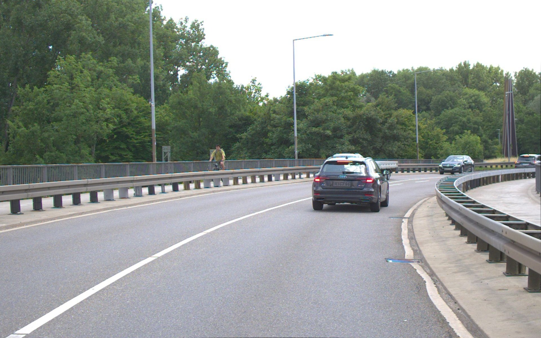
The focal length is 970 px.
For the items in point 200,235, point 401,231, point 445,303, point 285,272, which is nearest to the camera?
point 445,303

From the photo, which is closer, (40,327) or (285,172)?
(40,327)

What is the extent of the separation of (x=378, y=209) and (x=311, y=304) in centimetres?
1495

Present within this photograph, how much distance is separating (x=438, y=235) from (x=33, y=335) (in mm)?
10743

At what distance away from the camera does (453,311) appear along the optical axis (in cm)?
938

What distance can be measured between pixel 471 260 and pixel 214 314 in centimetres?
522

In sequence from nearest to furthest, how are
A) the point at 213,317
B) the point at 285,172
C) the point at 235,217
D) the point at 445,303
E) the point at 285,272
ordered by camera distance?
1. the point at 213,317
2. the point at 445,303
3. the point at 285,272
4. the point at 235,217
5. the point at 285,172

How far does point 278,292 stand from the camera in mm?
10577

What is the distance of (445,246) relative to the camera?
50.6ft

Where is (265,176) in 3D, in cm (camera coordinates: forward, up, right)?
(4433, -50, -18)

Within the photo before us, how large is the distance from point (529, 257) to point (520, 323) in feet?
2.85

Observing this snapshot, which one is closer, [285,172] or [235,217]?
[235,217]

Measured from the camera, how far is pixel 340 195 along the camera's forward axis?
79.5 feet

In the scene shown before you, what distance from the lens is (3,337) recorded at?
7.84 meters

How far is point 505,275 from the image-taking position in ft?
37.5

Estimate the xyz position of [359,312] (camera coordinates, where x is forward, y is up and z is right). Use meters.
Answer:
(9.52, -1.44, 0.90)

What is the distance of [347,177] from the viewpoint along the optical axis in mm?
24421

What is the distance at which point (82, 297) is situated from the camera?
995 centimetres

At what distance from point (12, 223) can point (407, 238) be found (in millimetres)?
7612

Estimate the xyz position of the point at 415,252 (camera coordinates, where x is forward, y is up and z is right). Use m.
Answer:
(14.97, -1.33, 2.27)

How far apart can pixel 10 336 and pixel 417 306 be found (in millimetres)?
4168

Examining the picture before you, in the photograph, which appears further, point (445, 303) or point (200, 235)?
point (200, 235)

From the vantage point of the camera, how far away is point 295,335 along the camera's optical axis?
8118mm
